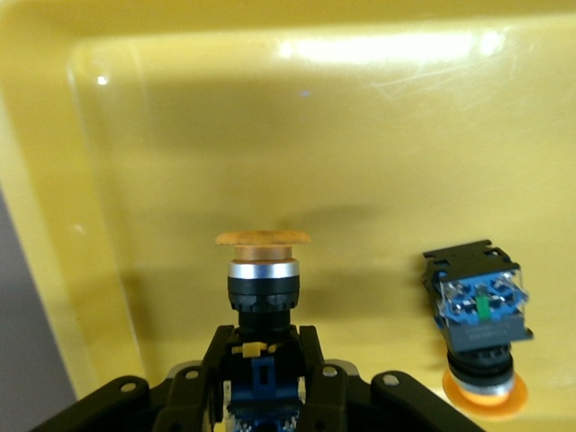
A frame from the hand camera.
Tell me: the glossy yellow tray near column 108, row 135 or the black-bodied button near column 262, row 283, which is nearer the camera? The black-bodied button, I think.
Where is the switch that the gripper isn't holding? It is lying in the tray, to the right of the gripper.
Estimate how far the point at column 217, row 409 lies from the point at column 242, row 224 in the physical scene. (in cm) Looks like 8.2 centimetres.
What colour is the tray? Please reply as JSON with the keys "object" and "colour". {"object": "tray", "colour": "yellow"}
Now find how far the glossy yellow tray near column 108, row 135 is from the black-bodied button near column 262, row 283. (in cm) Close to 10.1 centimetres.
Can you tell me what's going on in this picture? A black gripper is holding a push-button switch with a round orange cap above a shiny yellow tray. A second, similar switch lies in the tray off to the right. A bit of grey surface shows past the tray's edge on the left.
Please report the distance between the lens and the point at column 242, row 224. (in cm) Its depth is about 17.4 centimetres.
